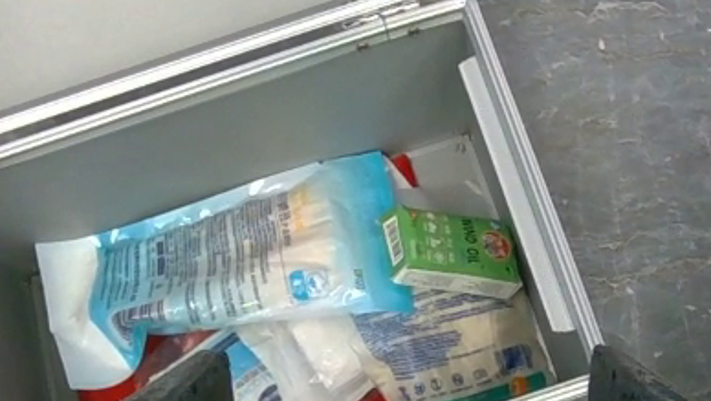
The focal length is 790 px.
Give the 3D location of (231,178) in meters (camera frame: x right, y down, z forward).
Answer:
(-0.058, -0.010, 0.385)

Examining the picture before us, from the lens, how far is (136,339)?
353mm

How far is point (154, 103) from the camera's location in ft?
1.045

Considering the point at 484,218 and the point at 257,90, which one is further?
the point at 484,218

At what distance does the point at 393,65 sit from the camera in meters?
0.334

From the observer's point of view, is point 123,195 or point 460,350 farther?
point 123,195

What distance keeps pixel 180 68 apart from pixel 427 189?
5.63 inches

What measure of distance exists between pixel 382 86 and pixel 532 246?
107 mm

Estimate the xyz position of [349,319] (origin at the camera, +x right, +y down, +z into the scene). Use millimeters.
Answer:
(-2, 53, 347)

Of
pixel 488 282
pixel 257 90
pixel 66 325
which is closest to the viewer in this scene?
pixel 257 90

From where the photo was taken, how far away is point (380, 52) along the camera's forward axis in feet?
1.062

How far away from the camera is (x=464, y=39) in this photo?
0.326 metres

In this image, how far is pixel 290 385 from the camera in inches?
14.07

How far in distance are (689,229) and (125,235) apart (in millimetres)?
279

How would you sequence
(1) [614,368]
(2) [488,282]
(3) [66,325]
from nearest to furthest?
(1) [614,368], (2) [488,282], (3) [66,325]

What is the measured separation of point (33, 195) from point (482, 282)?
0.197m

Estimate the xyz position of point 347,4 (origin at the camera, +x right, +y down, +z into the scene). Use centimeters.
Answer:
(-0.2, -7.5, 31.5)

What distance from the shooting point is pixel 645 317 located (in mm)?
371

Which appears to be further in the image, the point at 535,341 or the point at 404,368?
the point at 535,341

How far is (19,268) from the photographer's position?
0.410 metres

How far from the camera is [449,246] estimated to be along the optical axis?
348 millimetres

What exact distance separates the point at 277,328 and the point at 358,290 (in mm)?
45

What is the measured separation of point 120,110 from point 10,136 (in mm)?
44
